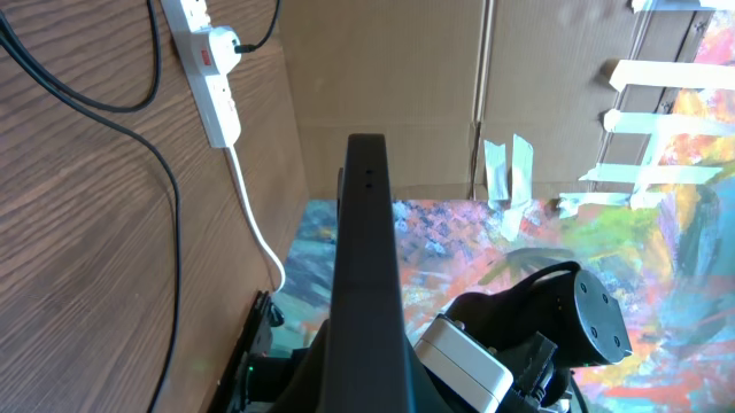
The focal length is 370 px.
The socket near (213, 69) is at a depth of seventeen inches.
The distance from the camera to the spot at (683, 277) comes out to forty-four inches.
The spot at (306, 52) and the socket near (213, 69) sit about seventeen inches from each other.
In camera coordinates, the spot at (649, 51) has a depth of thirty inches.
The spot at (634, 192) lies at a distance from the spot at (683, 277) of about fifteen inches.
